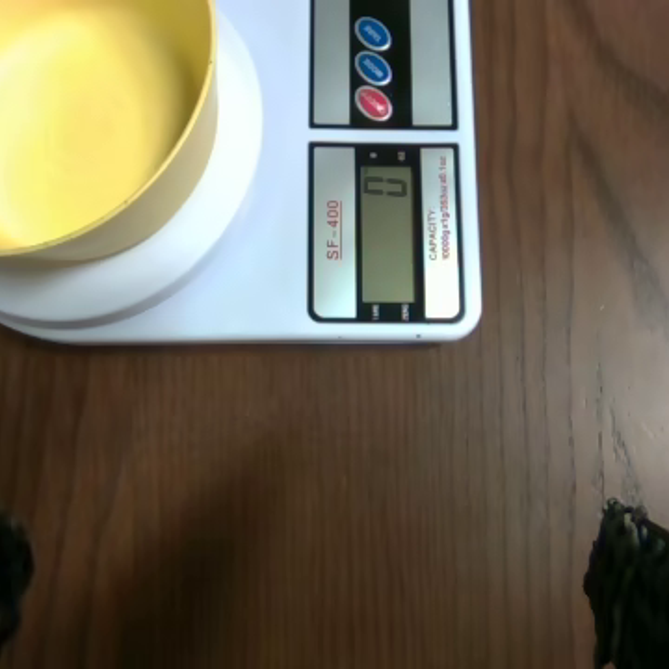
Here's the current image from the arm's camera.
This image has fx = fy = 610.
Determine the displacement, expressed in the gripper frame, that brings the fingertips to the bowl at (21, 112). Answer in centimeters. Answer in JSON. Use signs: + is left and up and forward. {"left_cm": 10.5, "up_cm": 4.9, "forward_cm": 16.0}
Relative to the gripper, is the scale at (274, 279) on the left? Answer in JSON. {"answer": true}
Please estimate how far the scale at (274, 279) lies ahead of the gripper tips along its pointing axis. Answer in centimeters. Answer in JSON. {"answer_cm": 13.2}
